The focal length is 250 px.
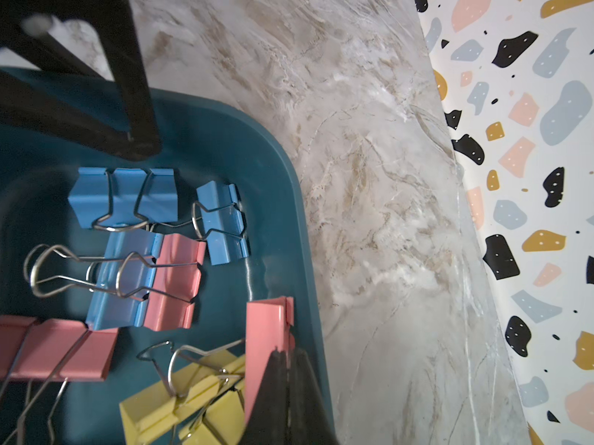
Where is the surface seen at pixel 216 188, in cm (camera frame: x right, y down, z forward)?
(-5.6, -2.2, 16.9)

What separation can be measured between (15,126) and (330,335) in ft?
0.696

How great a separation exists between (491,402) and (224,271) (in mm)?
337

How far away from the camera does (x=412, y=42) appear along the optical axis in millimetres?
363

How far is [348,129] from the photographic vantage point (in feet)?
0.872

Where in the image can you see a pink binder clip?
[267, 331]

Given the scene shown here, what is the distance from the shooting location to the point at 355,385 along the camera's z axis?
21.2 centimetres

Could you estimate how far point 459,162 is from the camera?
0.391 metres

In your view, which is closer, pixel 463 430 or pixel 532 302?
pixel 463 430

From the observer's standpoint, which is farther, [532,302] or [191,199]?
[532,302]

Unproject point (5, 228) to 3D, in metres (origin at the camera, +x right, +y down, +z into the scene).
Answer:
(-0.150, 0.003, 0.123)

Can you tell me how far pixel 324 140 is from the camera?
0.808ft

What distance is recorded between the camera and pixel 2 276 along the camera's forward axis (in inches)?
4.72

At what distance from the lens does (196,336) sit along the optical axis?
160 millimetres

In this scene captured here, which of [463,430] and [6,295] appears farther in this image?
[463,430]

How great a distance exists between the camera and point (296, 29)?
25.7 centimetres

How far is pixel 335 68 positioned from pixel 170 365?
29.4 cm

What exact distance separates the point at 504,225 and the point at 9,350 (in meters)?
0.485
